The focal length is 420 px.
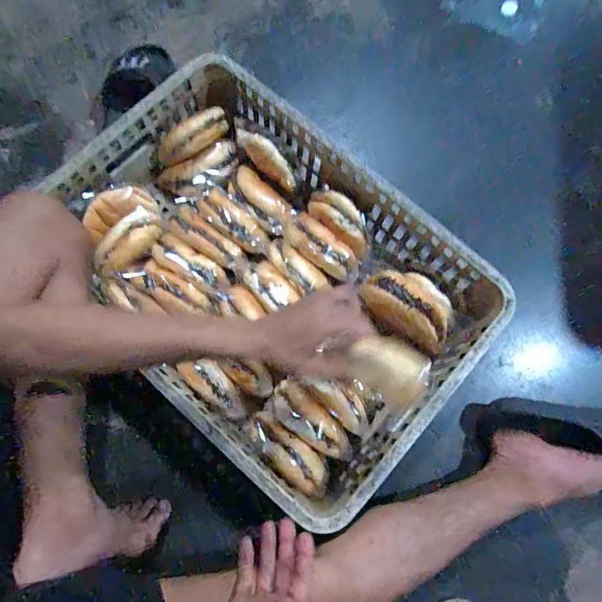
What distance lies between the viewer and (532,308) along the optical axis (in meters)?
0.781

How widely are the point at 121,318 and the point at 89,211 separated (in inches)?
14.15

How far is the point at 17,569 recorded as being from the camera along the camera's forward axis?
1.422ft

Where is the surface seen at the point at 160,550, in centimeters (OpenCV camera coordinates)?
(-15.9, 28.3, 48.0)

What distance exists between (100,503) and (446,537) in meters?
0.421

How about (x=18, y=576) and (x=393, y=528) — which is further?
(x=393, y=528)

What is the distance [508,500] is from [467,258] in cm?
33.2

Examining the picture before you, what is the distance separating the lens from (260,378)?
62.3 centimetres

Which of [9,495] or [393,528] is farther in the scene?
[393,528]

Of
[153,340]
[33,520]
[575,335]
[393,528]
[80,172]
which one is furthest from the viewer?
[575,335]

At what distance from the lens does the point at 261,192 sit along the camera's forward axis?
2.385 ft

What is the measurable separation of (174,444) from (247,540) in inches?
6.76

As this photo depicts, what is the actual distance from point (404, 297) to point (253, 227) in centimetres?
26.4

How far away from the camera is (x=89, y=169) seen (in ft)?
2.186

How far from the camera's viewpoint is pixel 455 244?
608 mm

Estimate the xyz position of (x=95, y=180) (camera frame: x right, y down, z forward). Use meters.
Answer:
(-0.333, -0.196, 0.686)

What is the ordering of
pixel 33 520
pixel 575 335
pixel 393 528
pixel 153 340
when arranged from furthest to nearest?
pixel 575 335
pixel 393 528
pixel 33 520
pixel 153 340

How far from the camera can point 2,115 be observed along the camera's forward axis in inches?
21.60

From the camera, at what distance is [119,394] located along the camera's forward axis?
516 millimetres

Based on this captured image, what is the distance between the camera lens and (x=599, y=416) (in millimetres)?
619

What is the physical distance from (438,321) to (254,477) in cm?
35.5

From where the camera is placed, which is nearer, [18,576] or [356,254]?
[18,576]

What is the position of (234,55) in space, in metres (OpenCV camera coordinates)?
(-0.107, -0.395, 0.680)
